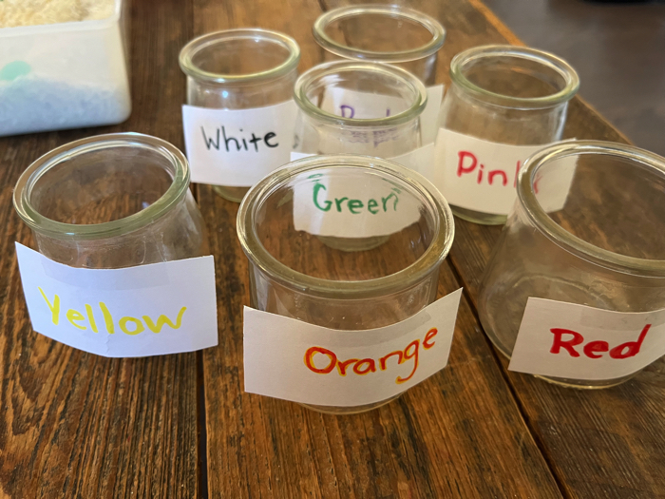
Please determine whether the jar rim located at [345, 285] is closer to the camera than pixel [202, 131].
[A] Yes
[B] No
A
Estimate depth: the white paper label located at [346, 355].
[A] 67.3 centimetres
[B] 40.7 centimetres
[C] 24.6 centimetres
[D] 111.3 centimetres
C
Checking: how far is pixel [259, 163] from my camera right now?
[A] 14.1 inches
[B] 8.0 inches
A
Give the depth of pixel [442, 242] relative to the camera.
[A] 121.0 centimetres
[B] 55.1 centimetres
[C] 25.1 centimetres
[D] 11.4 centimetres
C
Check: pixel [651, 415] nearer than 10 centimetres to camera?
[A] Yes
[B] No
B
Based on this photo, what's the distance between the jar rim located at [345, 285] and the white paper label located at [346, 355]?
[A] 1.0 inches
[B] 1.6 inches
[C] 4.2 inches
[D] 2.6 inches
A
